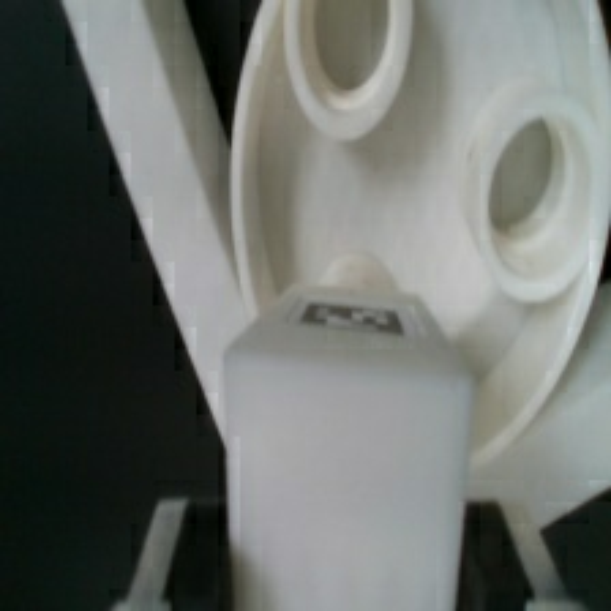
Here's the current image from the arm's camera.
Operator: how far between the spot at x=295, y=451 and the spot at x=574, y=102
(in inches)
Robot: about 3 inches
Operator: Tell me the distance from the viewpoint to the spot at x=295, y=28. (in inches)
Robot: about 4 inches
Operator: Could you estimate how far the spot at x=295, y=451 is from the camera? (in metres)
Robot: about 0.07 metres
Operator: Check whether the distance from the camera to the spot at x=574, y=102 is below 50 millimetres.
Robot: no
